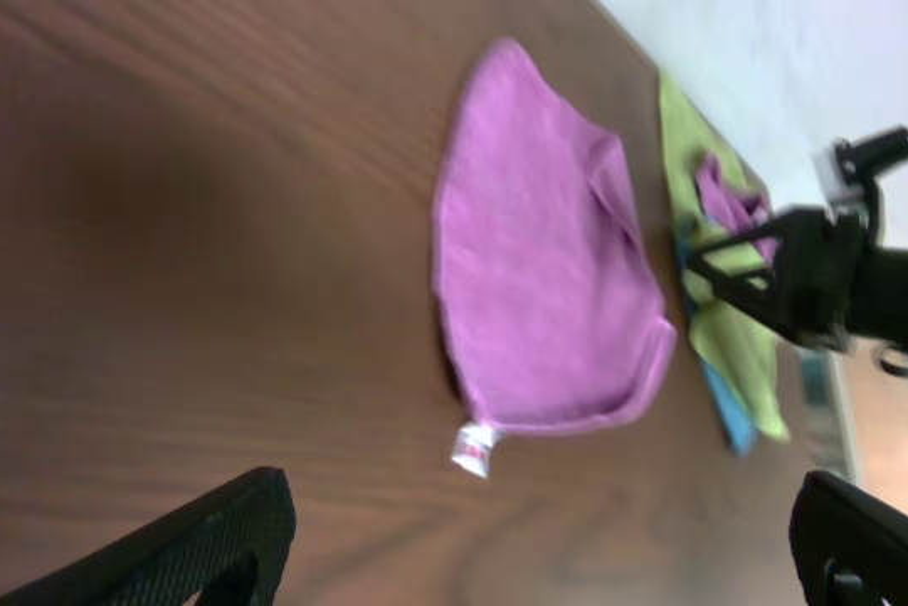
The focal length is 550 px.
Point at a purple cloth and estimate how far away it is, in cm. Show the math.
Pixel: (557, 329)
Opposite edges: (482, 62), (585, 429)
Span in pixels = √((585 − 482)² + (429 − 62)²) = 381 px
True span ≈ 29.5 cm
Distance = focal length × true span / span in pixels = 550 × 29.5 / 381 = 42.6 cm
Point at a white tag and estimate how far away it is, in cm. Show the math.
Pixel: (475, 440)
Opposite edges: (466, 469), (483, 425)
Span in pixels = √((483 − 466)² + (469 − 425)²) = 47 px
True span ≈ 2.8 cm
Distance = focal length × true span / span in pixels = 550 × 2.8 / 47 = 32.8 cm
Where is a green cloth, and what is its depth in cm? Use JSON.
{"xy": [732, 342], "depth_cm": 61.7}
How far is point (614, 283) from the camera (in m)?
0.497
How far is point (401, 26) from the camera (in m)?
0.360
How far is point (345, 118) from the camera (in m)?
0.310
